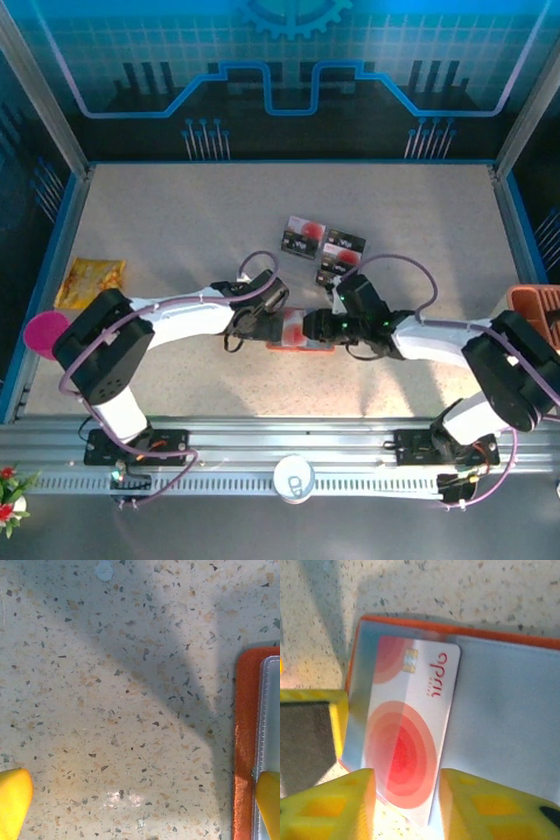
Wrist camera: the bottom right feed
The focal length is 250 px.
**Question:** how far sideways is the card holder at (486,633) from the tool tip
Tell me briefly.
**Answer:** Roughly 1.4 in right for the card holder at (486,633).

**Question:** What distance along the pointing axis separates the jaws from the card holder at (486,633)? Tell me briefly.
**Answer:** 1.6 in in the pointing direction.

**Question:** How far above or below the gripper's pointing line does the card holder at (486,633) sit in the in-hand camera? Tell me briefly.
**Answer:** Moving 1.8 in up aligns it.

